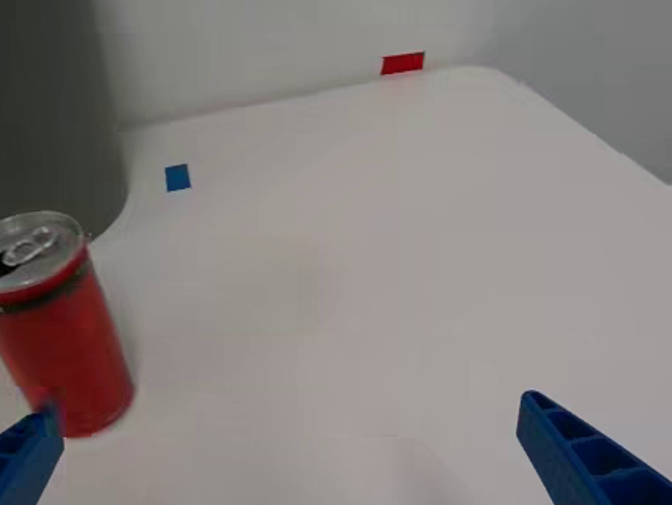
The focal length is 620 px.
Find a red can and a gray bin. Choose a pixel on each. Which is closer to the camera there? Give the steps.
Red can: at (48, 330), depth: about 26.1 cm
Gray bin: at (2, 48), depth: about 33.6 cm
Depths: 26.1 < 33.6
Answer: red can
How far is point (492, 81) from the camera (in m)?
0.596
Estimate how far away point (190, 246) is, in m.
0.426
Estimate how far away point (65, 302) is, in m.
0.260
